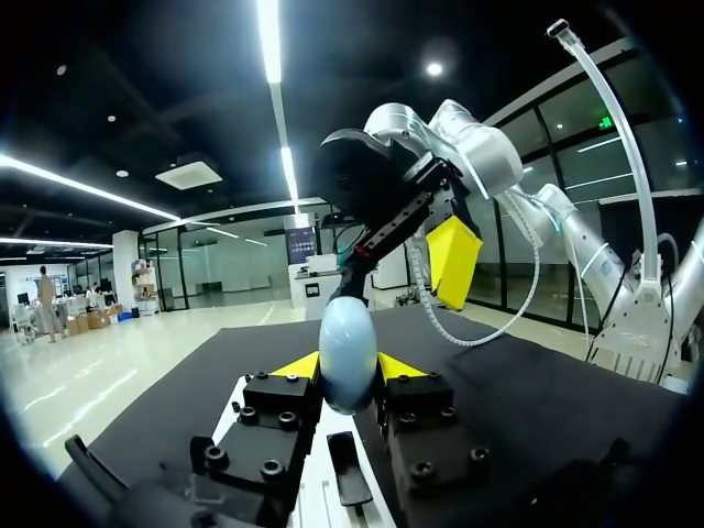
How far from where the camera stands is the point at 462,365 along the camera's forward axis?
0.300 m

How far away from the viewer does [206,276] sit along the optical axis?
446.5 cm

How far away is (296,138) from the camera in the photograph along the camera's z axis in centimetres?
298.6

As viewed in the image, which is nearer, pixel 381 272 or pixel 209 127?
pixel 209 127

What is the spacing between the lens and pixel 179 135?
2.078 m

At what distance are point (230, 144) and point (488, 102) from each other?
365.0 cm

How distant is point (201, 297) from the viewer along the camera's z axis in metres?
4.399

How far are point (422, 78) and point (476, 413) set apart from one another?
296.9 cm

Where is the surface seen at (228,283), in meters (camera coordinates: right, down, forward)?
(-2.786, 0.334, 4.539)

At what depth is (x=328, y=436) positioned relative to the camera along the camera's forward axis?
0.144 meters

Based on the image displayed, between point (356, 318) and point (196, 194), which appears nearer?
point (356, 318)

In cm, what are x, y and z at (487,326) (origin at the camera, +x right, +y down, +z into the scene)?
(28.7, 12.6, 43.3)

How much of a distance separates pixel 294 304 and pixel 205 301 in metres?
2.333

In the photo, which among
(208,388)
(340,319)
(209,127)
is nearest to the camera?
(340,319)

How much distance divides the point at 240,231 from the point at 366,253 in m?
5.233

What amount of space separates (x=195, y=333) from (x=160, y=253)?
3400 millimetres

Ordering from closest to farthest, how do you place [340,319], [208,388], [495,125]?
[340,319] → [208,388] → [495,125]

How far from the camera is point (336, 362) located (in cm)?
9.1

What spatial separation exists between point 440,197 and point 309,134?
3506 millimetres

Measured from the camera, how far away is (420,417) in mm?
68

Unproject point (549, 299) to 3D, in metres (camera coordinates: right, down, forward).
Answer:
(1.998, 0.327, 1.748)

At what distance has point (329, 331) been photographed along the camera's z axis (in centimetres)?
9.6
